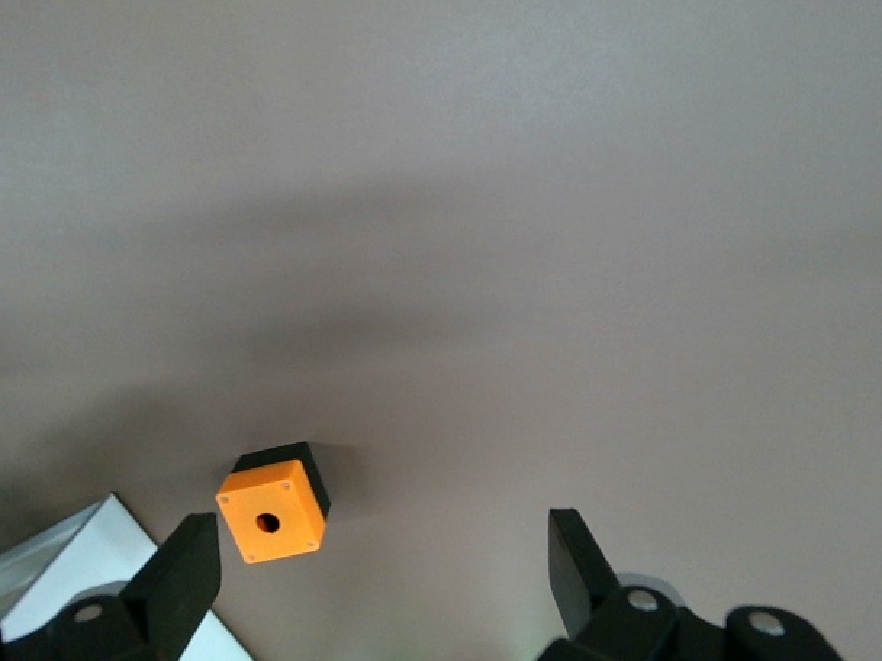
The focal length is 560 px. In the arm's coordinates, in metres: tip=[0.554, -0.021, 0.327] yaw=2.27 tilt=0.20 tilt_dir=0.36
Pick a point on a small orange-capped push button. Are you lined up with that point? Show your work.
Small orange-capped push button: pixel (274, 502)
Where the gripper would land: (429, 268)
Error right in the picture ≈ -0.134 m
Error up in the picture ≈ -0.193 m
Picture right, in the arm's axes = (cos(yaw), sin(yaw)) = (cos(2.27), sin(2.27)) = (-0.644, 0.765)
Picture up, in the arm's axes = (-sin(yaw), cos(yaw)) = (-0.765, -0.644)
Move = error right · picture right + error up · picture up = -0.134 · (-0.644, 0.765) + (-0.193) · (-0.765, -0.644) = (0.234, 0.022) m
New position = tip + move = (0.554, -0.021) + (0.234, 0.022) = (0.788, 0.001) m
Length of the move = √(0.234² + 0.022²) = 0.235 m
Lined up (within 0.02 m)? 0.235 ≥ 0.02, so no
